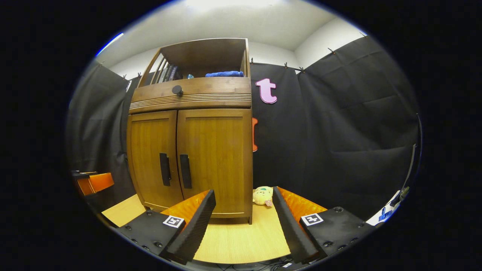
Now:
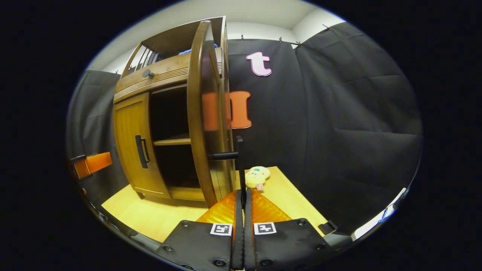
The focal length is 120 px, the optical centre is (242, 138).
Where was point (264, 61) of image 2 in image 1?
[271, 89]
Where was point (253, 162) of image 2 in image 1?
[259, 183]
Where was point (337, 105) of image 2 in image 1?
[334, 130]
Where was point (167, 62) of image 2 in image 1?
[198, 82]
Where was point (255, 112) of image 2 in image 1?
[260, 138]
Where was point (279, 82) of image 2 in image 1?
[283, 110]
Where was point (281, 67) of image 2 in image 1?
[285, 94]
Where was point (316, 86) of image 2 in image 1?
[316, 113]
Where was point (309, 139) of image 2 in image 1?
[307, 161]
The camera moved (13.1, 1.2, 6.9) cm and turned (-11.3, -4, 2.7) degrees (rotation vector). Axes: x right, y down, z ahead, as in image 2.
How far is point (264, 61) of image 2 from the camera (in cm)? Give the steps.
Same point in image 1: (271, 89)
Lens distortion: too large to triangulate
Depth ≈ 88.9 cm
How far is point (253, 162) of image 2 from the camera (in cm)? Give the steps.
Same point in image 1: (259, 183)
Lens distortion: too large to triangulate
Depth ≈ 106.6 cm
